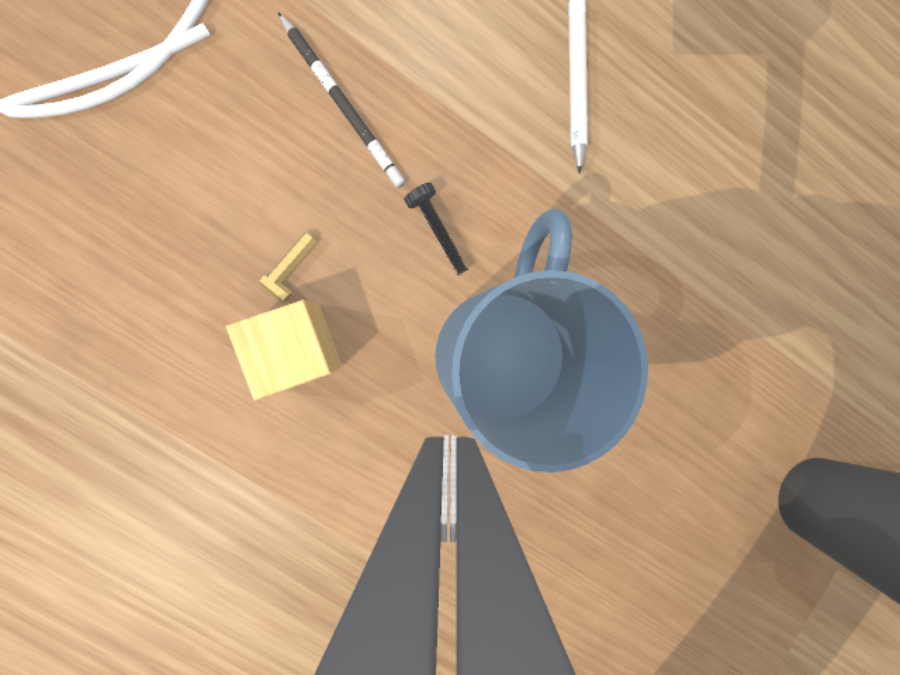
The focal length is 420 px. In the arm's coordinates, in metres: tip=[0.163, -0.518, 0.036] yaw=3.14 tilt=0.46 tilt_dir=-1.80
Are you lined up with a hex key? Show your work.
Hex key: at (286, 267)
Going straight down, the gripper lands at: (431, 394)
Error right in the image ≈ -0.086 m
Error up in the image ≈ 0.075 m
Image right, in the arm's axes = (cos(yaw), sin(yaw)) = (cos(3.14), sin(3.14)) = (-1.000, 0.002)
Image up, in the arm's axes = (-sin(yaw), cos(yaw)) = (-0.002, -1.000)
Move = error right · image right + error up · image up = -0.086 · (-1.000, 0.002) + 0.075 · (-0.002, -1.000) = (0.086, -0.075) m
Target = tip + move = (0.163, -0.518) + (0.086, -0.075) = (0.249, -0.593) m
Distance to move = √(0.086² + (-0.075)²) = 0.114 m
Lined up (within 0.02 m)? 0.114 ≥ 0.02, so no
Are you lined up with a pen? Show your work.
Pen: at (342, 103)
Going straight down, the gripper lands at: (431, 394)
Error right in the image ≈ -0.055 m
Error up in the image ≈ 0.173 m
Image right, in the arm's axes = (cos(yaw), sin(yaw)) = (cos(3.14), sin(3.14)) = (-1.000, 0.002)
Image up, in the arm's axes = (-sin(yaw), cos(yaw)) = (-0.002, -1.000)
Move = error right · image right + error up · image up = -0.055 · (-1.000, 0.002) + 0.173 · (-0.002, -1.000) = (0.055, -0.173) m
Target = tip + move = (0.163, -0.518) + (0.055, -0.173) = (0.218, -0.691) m
Distance to move = √(0.055² + (-0.173)²) = 0.182 m
Lined up (within 0.02 m)? 0.182 ≥ 0.02, so no
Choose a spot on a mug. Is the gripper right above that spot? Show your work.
Mug: at (544, 360)
Going straight down, the gripper lands at: (431, 394)
Error right in the image ≈ 0.072 m
Error up in the image ≈ 0.022 m
Image right, in the arm's axes = (cos(yaw), sin(yaw)) = (cos(3.14), sin(3.14)) = (-1.000, 0.002)
Image up, in the arm's axes = (-sin(yaw), cos(yaw)) = (-0.002, -1.000)
Move = error right · image right + error up · image up = 0.072 · (-1.000, 0.002) + 0.022 · (-0.002, -1.000) = (-0.072, -0.022) m
Target = tip + move = (0.163, -0.518) + (-0.072, -0.022) = (0.091, -0.540) m
Distance to move = √((-0.072)² + (-0.022)²) = 0.075 m
Lined up (within 0.02 m)? 0.075 ≥ 0.02, so no
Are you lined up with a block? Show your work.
Block: at (283, 348)
Going straight down, the gripper lands at: (431, 394)
Error right in the image ≈ -0.078 m
Error up in the image ≈ 0.030 m
Image right, in the arm's axes = (cos(yaw), sin(yaw)) = (cos(3.14), sin(3.14)) = (-1.000, 0.002)
Image up, in the arm's axes = (-sin(yaw), cos(yaw)) = (-0.002, -1.000)
Move = error right · image right + error up · image up = -0.078 · (-1.000, 0.002) + 0.030 · (-0.002, -1.000) = (0.078, -0.030) m
Target = tip + move = (0.163, -0.518) + (0.078, -0.030) = (0.241, -0.548) m
Distance to move = √(0.078² + (-0.030)²) = 0.084 m
Lined up (within 0.02 m)? 0.084 ≥ 0.02, so no
